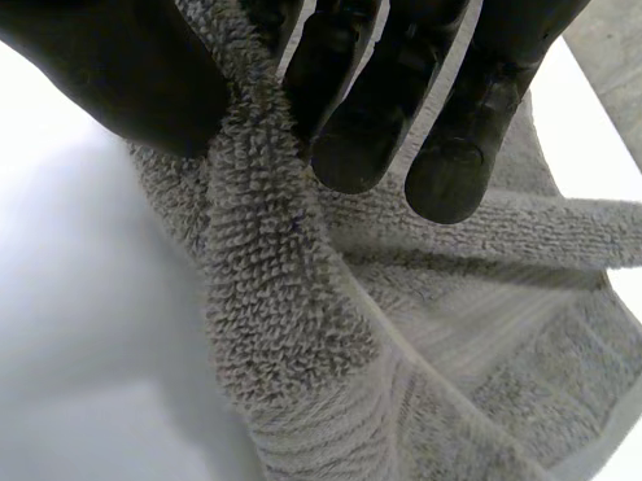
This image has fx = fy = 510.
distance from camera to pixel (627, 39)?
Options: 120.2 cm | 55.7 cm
55.7 cm
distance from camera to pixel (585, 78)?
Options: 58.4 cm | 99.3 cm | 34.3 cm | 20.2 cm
58.4 cm
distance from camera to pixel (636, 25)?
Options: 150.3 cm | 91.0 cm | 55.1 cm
55.1 cm
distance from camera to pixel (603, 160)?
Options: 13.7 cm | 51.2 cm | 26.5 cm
51.2 cm
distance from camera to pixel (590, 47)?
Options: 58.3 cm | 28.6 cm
58.3 cm
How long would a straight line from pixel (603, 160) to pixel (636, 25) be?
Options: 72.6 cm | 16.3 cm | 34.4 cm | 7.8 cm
16.3 cm
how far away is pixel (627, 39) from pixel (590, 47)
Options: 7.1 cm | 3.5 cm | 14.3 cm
3.5 cm
